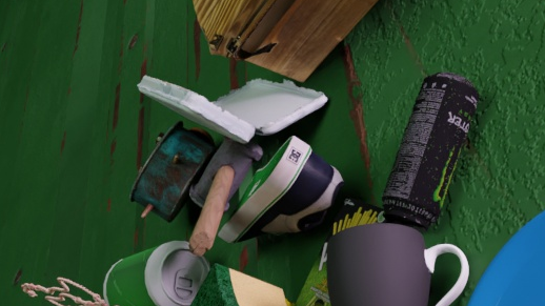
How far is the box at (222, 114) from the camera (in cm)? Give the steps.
Opposite edges: (140, 92), (328, 97)
Physical span ≈ 22.2 cm
Span in the image = √((328 - 140)² + (97 - 92)²) = 188 px
Focal length ≈ 970 px
Distance = focal length × physical span / span in the image = 970 × 22.2 / 188 = 114.5 cm
